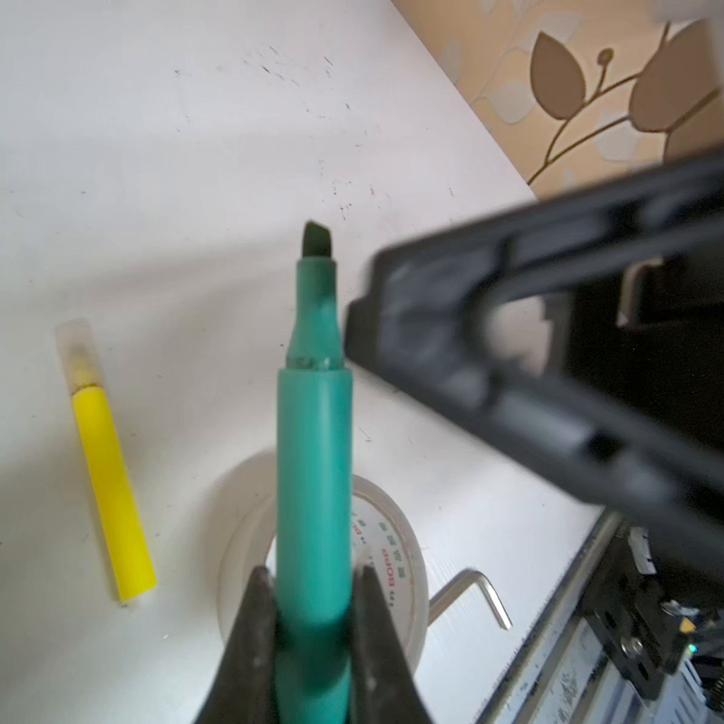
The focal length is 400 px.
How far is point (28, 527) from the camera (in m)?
0.178
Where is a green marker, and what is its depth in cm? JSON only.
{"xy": [312, 659], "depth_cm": 7.0}
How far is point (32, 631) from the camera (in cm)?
16.5
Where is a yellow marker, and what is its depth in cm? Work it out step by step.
Pixel: (131, 564)
Edges: (67, 323), (139, 594)
Span in the image = √((139 − 67)² + (594 − 323)²) = 280 px
Real span ≈ 13.5 cm
Depth = focal length × real span / span in the image = 400 × 13.5 / 280 = 19.3 cm
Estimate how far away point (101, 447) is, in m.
0.194
